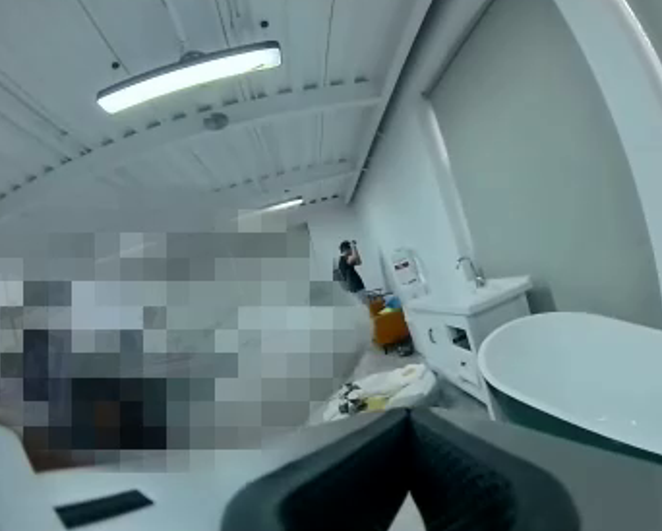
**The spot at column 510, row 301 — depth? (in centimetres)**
It's about 146.0 centimetres away.

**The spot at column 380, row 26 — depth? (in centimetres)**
It's about 179.5 centimetres away.

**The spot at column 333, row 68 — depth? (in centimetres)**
It's about 223.0 centimetres away.

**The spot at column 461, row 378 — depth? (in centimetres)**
It's about 173.1 centimetres away.

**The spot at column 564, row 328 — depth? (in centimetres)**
It's about 107.6 centimetres away.

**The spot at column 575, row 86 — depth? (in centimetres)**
It's about 90.3 centimetres away.

